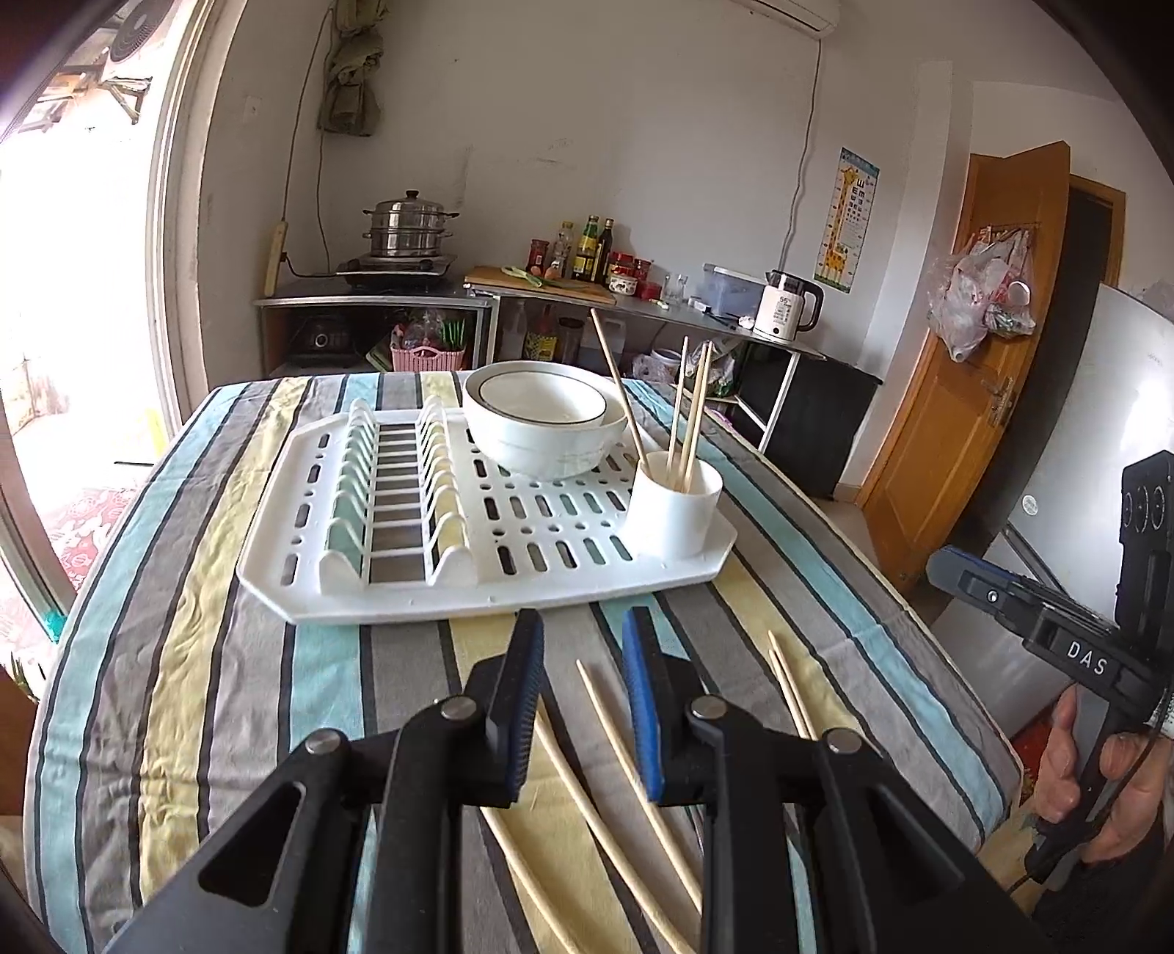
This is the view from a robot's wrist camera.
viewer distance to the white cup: 332 millimetres
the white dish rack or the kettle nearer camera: The white dish rack
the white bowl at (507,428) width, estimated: 134 millimetres
